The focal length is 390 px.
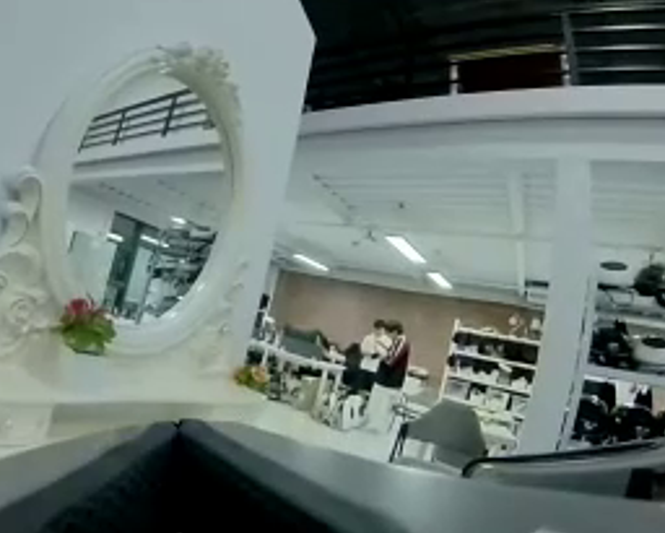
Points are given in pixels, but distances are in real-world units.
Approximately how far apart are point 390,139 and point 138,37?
8.801 feet

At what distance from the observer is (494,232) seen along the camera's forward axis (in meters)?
4.518

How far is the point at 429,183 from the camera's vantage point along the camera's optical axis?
3657mm

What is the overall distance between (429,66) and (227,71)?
3090 millimetres

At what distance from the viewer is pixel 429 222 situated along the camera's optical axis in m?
4.605

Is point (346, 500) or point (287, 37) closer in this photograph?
point (346, 500)

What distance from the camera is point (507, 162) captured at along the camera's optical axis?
116.61 inches

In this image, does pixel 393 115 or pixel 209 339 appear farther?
pixel 393 115

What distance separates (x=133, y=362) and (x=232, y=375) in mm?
332

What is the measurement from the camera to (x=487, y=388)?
650.3 cm

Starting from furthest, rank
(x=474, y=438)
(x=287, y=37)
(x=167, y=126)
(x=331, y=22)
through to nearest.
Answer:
(x=331, y=22) → (x=474, y=438) → (x=287, y=37) → (x=167, y=126)

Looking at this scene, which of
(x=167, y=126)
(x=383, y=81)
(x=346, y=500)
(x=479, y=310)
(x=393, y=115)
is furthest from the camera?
(x=479, y=310)

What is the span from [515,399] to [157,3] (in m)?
7.009

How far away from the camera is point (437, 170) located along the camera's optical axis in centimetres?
336.8

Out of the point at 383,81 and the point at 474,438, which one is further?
the point at 383,81

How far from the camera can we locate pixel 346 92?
3.685m

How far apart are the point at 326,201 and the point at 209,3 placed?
11.634 ft

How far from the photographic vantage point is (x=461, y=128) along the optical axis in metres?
2.883

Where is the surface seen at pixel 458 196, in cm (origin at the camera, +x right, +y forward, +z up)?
(118.6, 379.4, 62.9)

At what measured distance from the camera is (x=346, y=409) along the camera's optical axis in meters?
4.592

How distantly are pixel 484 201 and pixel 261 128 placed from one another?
10.384 ft

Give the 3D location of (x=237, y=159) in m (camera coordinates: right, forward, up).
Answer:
(-0.223, 0.928, 0.264)

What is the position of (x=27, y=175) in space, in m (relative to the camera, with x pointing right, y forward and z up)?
(-0.451, 0.457, 0.137)
